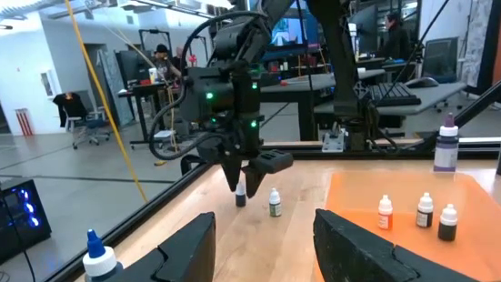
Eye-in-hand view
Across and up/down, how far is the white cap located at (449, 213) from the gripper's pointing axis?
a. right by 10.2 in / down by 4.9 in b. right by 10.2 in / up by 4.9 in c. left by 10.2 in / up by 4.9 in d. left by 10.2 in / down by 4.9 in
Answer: a
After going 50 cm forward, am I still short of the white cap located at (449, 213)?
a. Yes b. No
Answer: b
